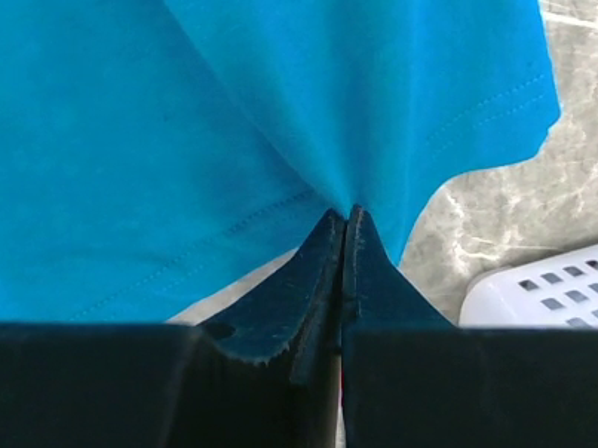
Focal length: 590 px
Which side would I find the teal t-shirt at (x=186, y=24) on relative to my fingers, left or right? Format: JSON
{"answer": "left"}

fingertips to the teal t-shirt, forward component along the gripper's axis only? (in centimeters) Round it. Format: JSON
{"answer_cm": 3}

